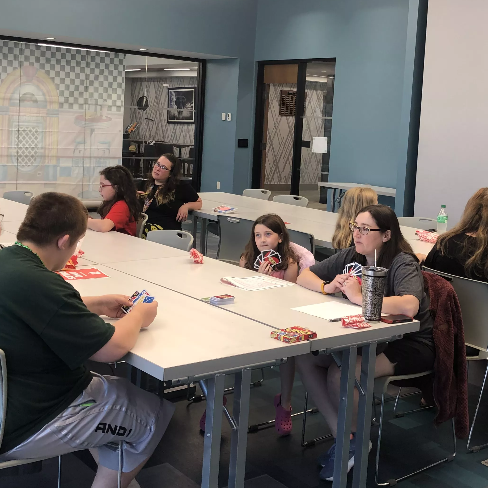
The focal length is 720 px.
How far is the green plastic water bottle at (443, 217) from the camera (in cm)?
547.7
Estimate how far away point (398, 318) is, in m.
2.738
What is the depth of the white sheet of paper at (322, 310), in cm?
281.2
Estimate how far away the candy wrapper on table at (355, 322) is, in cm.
260.2
